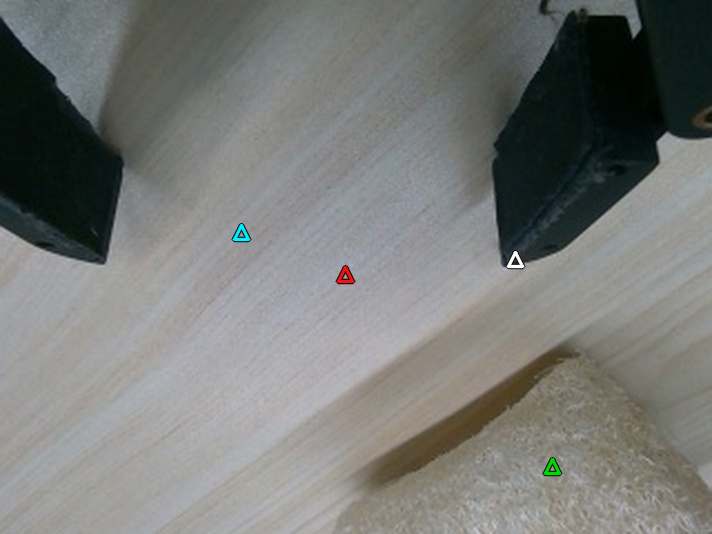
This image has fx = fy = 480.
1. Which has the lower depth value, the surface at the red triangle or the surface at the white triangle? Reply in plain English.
Of the surface at the red triangle and the surface at the white triangle, the shallower in depth is the surface at the white triangle.
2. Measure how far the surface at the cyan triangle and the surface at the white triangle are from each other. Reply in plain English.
The segment joining the surface at the cyan triangle and the surface at the white triangle has a length of 0.060 m.
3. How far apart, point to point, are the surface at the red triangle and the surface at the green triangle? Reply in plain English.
The real-world distance between the surface at the red triangle and the surface at the green triangle is approximately 0.059 m.
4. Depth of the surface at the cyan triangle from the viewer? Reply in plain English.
Looking through the camera, the surface at the cyan triangle is about 0.110 m away.
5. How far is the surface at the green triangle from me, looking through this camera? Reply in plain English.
The surface at the green triangle lies at roughly 0.095 m from the camera.
